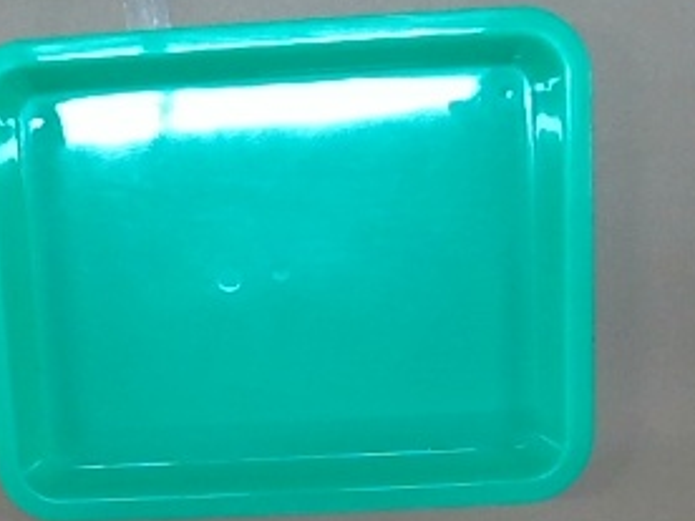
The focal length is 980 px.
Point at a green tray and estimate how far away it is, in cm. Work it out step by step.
Position in the image: (288, 250)
Opposite edges: (272, 23), (296, 511)
Apparent size = √((296 − 272)² + (511 − 23)²) = 489 px
Real size ≈ 26.5 cm
Depth = focal length × real size / apparent size = 980 × 26.5 / 489 = 53.1 cm
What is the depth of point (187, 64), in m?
0.528
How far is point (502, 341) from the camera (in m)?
0.555
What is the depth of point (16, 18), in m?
0.539
